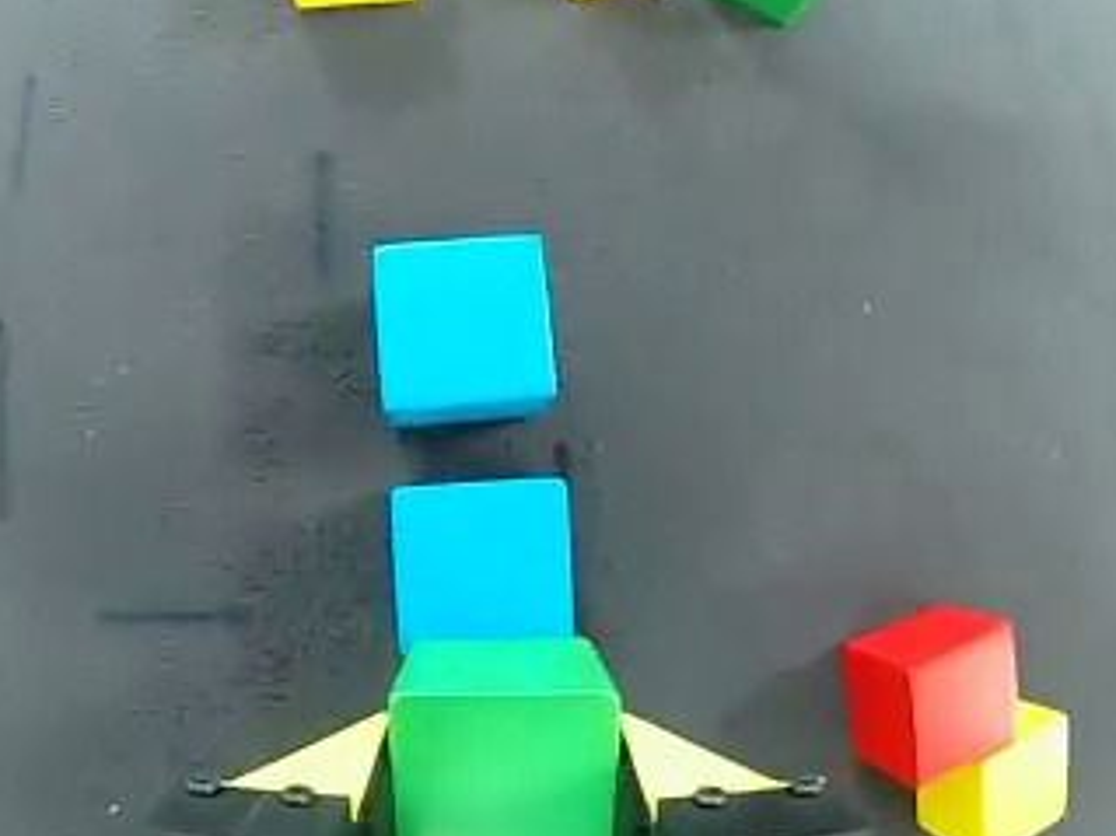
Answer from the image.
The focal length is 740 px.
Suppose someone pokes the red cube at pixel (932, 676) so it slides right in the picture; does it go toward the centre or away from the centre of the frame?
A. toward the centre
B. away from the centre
B
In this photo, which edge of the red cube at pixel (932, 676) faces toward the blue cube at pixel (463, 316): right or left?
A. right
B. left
B
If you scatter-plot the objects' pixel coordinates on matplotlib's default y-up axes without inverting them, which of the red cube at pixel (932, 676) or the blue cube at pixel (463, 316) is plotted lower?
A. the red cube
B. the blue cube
B
